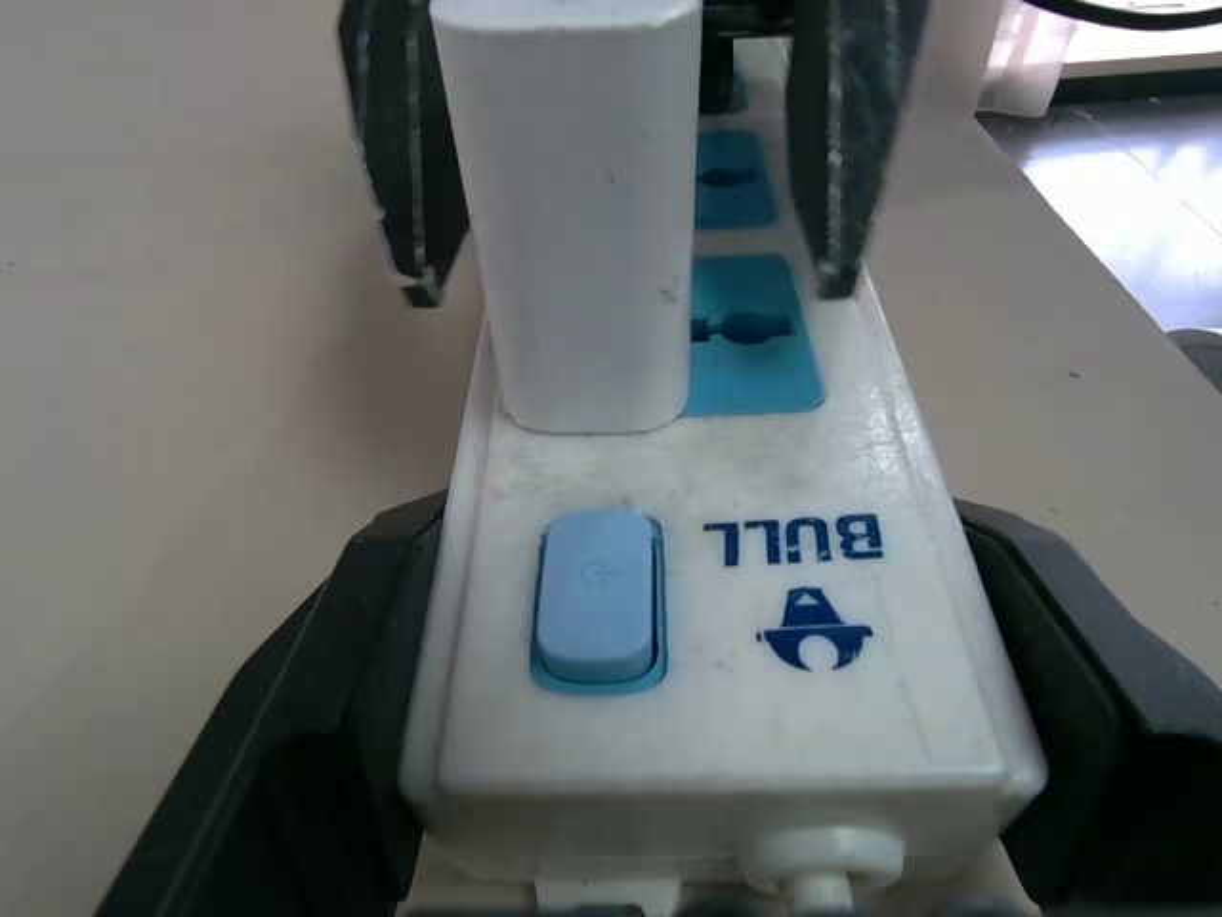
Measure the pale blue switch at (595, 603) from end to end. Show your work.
Real size ~ 1.7 cm
Edge pixels: (595, 511), (595, 682)
Size in pixels = 682 - 511 = 171 px
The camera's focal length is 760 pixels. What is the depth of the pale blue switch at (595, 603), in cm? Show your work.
Distance from the camera = focal length * real size / size in pixels = 760 * 1.7 / 171 = 7.6 cm
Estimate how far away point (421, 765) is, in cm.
6.6
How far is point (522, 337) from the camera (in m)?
0.083
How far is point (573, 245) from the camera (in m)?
0.075
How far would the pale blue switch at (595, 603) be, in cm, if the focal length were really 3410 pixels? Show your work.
Distance from the camera = focal length * real size / size in pixels = 3410 * 1.7 / 171 = 33.9 cm
